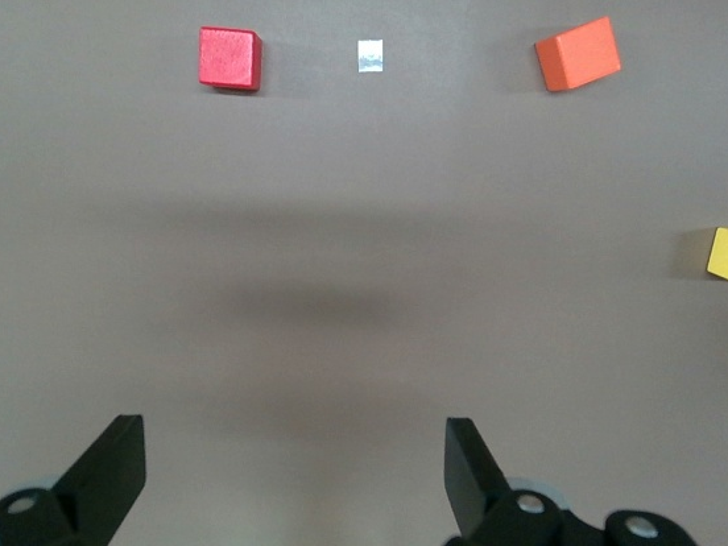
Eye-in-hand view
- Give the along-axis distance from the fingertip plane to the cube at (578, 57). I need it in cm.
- Around 30.6 cm
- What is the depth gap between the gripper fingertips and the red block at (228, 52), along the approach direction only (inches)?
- Around 12.2 in
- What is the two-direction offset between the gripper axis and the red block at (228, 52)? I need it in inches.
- Left by 3.1 in, then up by 7.8 in
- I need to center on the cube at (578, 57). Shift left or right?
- Right
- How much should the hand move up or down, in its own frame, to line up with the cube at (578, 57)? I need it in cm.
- Up by 19.5 cm
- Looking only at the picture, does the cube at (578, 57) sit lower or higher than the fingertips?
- Higher
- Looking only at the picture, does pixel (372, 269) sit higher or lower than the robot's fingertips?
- Higher
